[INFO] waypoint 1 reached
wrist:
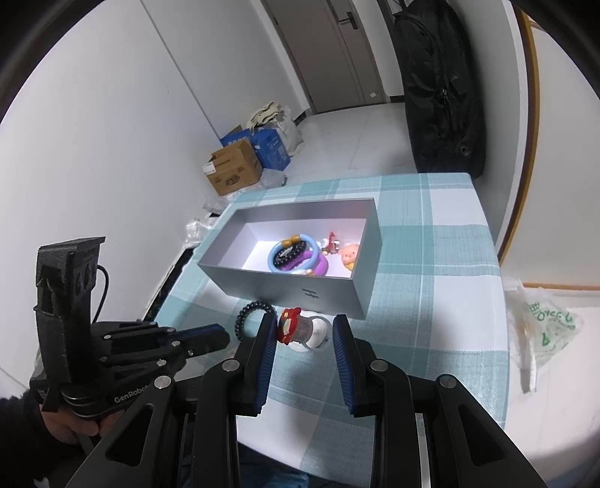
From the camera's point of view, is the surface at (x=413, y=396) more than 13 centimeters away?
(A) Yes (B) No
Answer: B
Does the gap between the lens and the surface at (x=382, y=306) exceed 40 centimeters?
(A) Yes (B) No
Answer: B
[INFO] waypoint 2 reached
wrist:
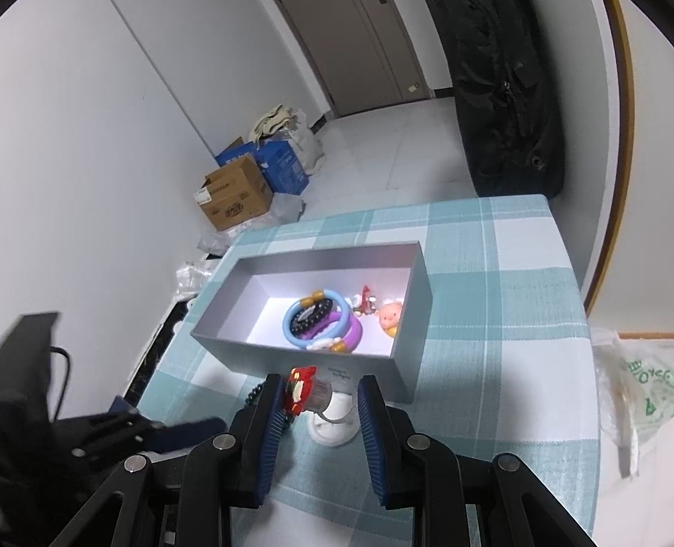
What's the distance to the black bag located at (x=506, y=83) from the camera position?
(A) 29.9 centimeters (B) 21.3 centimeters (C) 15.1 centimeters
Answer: A
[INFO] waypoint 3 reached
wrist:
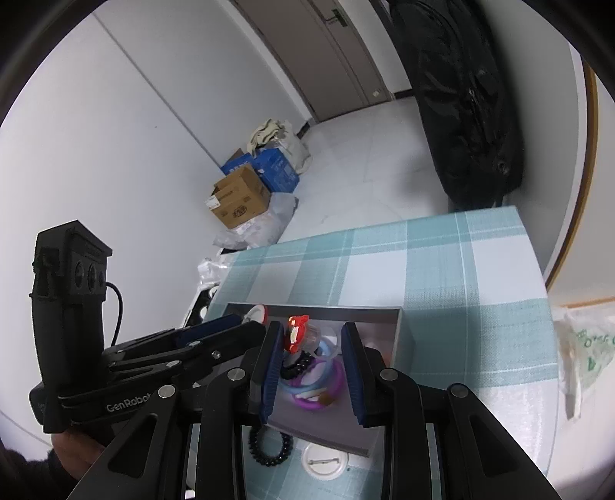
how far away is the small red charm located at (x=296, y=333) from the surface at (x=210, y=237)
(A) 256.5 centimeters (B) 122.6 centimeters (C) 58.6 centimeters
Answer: B
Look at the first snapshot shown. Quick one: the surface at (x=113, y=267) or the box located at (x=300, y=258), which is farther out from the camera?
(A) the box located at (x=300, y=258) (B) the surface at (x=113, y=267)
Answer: B
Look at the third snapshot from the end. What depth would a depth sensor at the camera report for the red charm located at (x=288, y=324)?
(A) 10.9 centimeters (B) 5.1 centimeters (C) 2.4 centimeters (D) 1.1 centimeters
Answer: A
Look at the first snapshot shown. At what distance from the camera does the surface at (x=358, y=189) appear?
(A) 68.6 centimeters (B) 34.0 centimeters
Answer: B
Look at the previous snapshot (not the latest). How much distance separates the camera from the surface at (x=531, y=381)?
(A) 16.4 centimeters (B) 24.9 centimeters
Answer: A
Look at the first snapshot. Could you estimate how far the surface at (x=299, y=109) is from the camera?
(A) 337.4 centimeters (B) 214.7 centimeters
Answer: B
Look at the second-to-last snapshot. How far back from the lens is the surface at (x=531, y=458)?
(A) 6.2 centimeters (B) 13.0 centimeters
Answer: B
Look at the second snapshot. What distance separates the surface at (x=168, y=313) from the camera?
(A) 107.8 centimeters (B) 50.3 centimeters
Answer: A
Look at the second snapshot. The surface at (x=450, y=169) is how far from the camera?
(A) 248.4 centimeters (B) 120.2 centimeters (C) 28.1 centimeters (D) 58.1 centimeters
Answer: B
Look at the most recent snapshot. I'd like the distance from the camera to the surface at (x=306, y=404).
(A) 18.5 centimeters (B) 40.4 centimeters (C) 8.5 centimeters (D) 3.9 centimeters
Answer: A
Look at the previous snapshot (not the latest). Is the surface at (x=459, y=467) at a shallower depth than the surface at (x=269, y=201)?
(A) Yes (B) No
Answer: A
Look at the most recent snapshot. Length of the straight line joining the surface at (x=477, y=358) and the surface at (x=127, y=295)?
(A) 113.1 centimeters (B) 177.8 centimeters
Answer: A
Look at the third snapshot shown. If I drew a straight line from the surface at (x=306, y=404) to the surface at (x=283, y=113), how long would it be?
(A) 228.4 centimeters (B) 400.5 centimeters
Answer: A
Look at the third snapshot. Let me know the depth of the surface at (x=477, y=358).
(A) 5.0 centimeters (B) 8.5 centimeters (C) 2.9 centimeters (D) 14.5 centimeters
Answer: D
